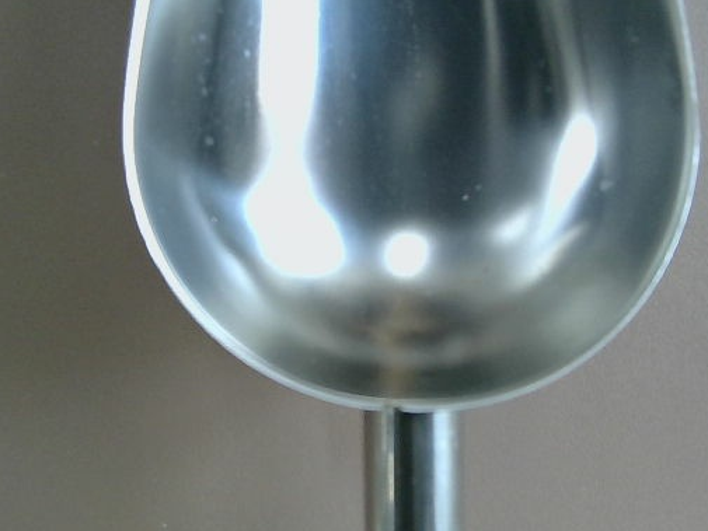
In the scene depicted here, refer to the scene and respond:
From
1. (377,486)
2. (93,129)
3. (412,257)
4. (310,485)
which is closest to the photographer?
(377,486)

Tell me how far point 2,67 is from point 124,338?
0.078 metres

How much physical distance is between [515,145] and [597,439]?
111mm

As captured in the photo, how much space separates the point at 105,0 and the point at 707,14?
15.3 centimetres

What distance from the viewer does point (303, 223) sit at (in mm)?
121

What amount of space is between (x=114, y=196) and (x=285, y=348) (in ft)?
0.291

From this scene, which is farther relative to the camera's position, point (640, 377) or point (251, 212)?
point (640, 377)

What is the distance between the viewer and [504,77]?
0.413 feet

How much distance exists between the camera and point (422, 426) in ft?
0.329

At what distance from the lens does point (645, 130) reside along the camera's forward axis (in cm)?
12.4

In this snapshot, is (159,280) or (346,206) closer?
(346,206)

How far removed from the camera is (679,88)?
12.8 cm

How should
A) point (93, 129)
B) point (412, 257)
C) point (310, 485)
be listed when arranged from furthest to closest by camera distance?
1. point (310, 485)
2. point (93, 129)
3. point (412, 257)

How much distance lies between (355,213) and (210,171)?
0.090 feet

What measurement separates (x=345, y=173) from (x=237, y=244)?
0.024m

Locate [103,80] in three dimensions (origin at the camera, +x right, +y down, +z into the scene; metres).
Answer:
(-0.065, -0.048, 0.169)

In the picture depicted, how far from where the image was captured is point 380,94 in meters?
0.126

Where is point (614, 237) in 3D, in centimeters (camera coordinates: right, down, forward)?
(4.8, -0.5, 12.0)

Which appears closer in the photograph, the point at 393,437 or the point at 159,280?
the point at 393,437

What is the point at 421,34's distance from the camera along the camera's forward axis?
0.127 meters

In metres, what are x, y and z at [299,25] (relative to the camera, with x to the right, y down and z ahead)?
(-0.010, -0.045, 0.123)

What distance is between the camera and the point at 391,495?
99mm

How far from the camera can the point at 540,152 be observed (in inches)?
4.86
